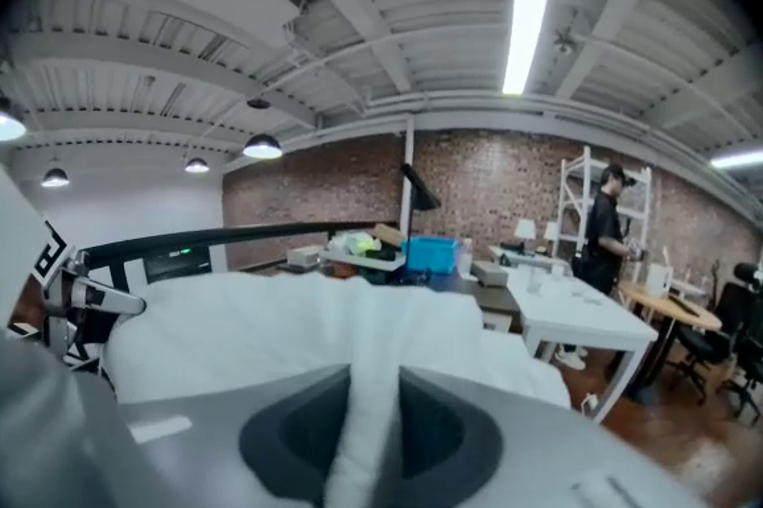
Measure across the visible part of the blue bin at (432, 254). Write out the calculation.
Actual size ~ 24.8 cm
Edge pixels: (409, 252), (456, 257)
Size in pixels = sqrt((456 - 409)**2 + (257 - 252)**2) = 47 px
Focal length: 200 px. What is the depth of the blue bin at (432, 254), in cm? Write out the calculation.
Depth = focal length * actual size / size in pixels = 200 * 24.8 / 47 = 105.5 cm
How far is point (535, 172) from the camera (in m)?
2.031
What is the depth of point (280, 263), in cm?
118.1
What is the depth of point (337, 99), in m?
2.654
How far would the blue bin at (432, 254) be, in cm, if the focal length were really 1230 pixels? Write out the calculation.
Depth = focal length * actual size / size in pixels = 1230 * 24.8 / 47 = 649.0 cm
